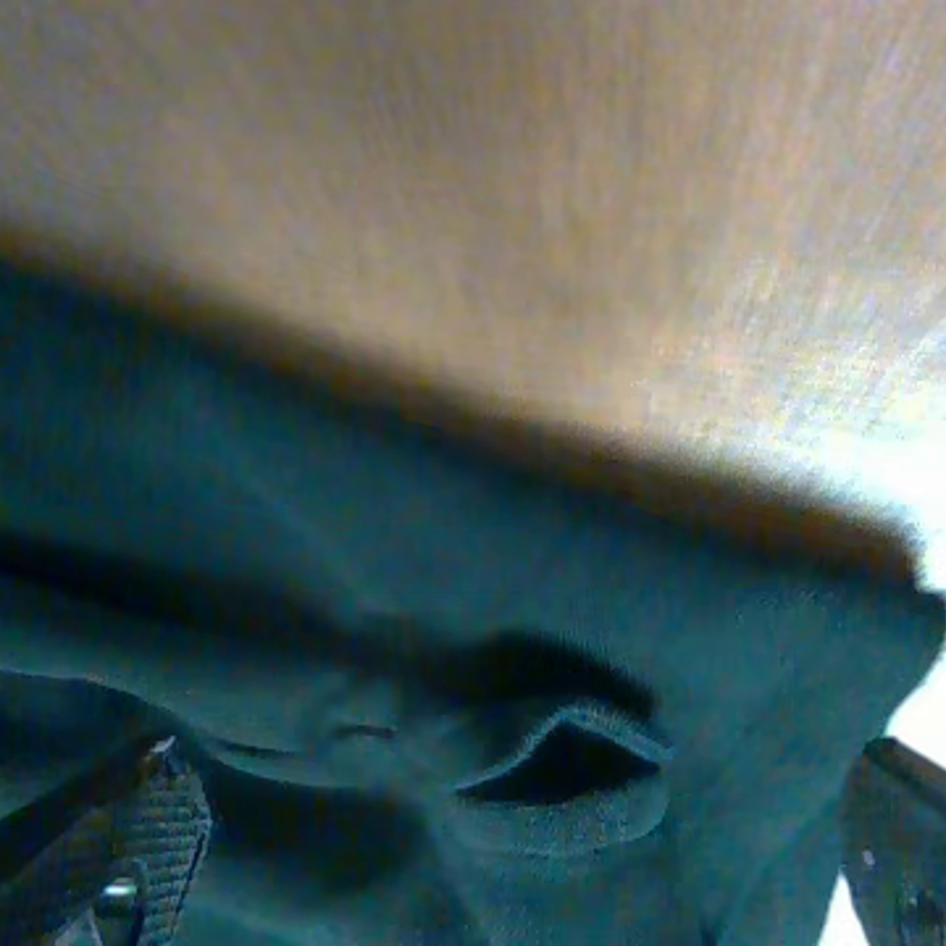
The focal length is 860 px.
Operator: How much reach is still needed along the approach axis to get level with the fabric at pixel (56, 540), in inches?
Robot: approximately 3 in
